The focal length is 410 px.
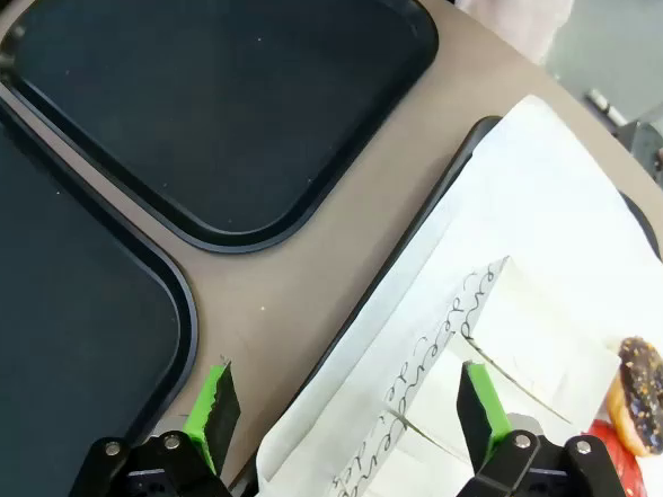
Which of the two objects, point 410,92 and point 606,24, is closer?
point 410,92

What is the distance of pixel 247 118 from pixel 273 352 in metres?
0.155

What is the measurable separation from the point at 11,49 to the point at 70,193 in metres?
0.182

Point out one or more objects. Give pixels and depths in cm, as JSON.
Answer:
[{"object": "chocolate-sprinkled donut", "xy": [641, 396], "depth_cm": 20.3}, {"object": "reddish donut", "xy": [633, 484], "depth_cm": 18.2}, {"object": "black trays", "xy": [224, 90], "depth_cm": 26.8}, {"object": "paper-lined tray", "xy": [426, 219], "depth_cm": 24.7}]

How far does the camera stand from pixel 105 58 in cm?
26.4

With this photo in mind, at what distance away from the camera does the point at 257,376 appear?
0.237m

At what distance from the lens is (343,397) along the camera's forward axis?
8.08 inches

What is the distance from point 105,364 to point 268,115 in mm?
197

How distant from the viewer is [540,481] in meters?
0.082

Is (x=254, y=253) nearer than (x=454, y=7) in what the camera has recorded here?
Yes

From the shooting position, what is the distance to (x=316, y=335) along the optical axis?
246 millimetres

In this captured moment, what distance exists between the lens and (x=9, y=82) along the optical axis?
0.823 ft

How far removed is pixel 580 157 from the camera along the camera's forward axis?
257 mm

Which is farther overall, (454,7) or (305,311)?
(454,7)

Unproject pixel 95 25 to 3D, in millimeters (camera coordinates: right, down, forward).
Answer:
(-201, -190, 269)

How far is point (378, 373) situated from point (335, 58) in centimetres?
22.1

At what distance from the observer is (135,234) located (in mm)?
243

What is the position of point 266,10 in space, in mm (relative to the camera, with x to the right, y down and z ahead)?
(-52, -189, 285)
